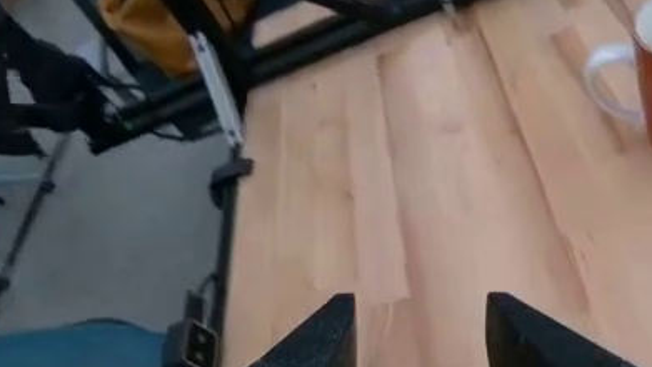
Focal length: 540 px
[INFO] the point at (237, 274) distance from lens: 22.9 in
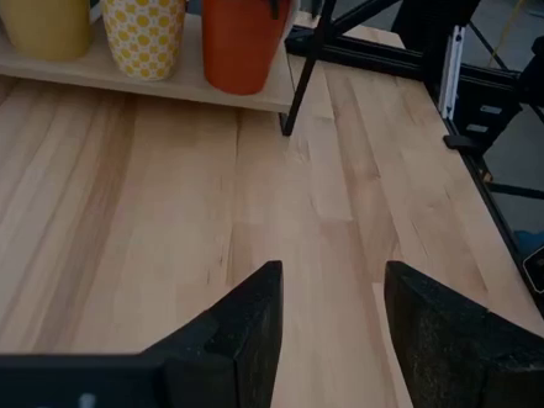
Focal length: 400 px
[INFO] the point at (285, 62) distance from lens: 22.3 in
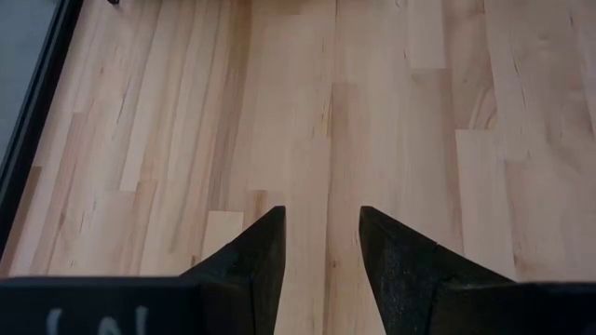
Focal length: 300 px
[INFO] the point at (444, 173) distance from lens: 12.7 in
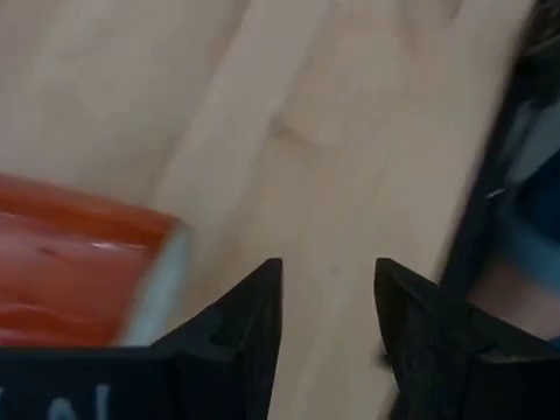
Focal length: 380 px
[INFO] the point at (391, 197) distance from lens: 10.6 in
